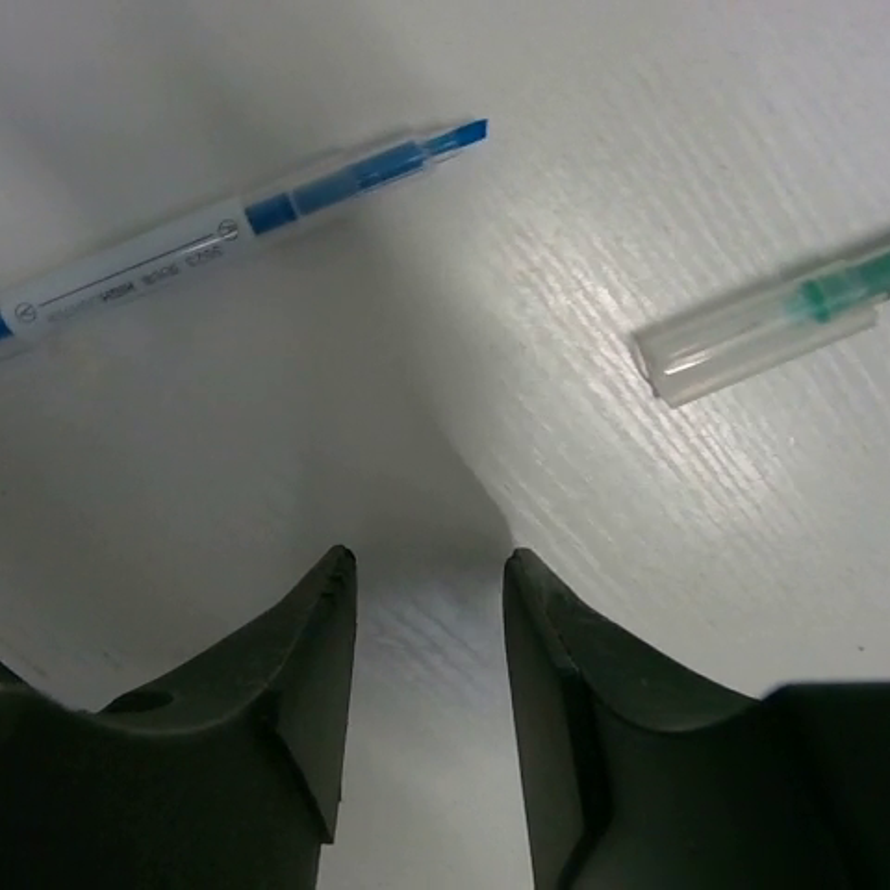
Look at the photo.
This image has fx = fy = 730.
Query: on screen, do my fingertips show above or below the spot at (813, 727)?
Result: above
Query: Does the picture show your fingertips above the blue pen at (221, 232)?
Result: no
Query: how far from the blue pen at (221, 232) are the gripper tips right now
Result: about 2.9 inches
